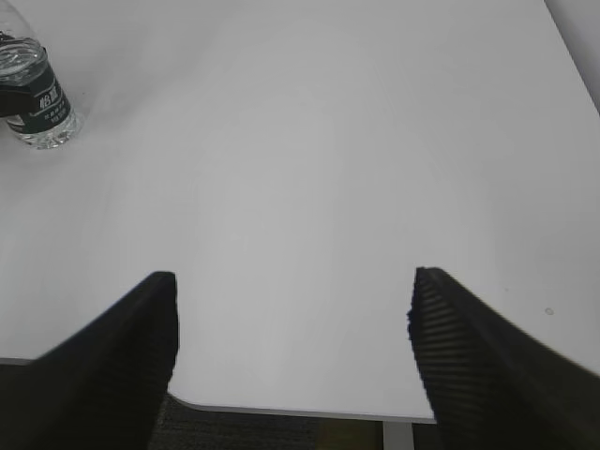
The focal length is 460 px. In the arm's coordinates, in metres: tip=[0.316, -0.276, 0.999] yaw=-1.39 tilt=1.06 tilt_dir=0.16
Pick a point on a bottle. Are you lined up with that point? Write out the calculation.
Bottle: at (37, 104)
Where the gripper would land if it went straight down: (278, 448)
Error right in the picture ≈ -0.212 m
Error up in the picture ≈ 0.259 m
Picture right, in the arm's axes = (cos(yaw), sin(yaw)) = (cos(-1.39), sin(-1.39)) = (0.180, -0.984)
Picture up, in the arm's axes = (-sin(yaw), cos(yaw)) = (0.984, 0.180)
Move = error right × picture right + error up × picture up = -0.212 × (0.180, -0.984) + 0.259 × (0.984, 0.180) = (0.217, 0.255) m
Goal = tip + move = (0.316, -0.276) + (0.217, 0.255) = (0.533, -0.021) m
Length of the move = √(0.217² + 0.255²) = 0.335 m
Lined up (within 0.02 m)? 0.335 ≥ 0.02, so no
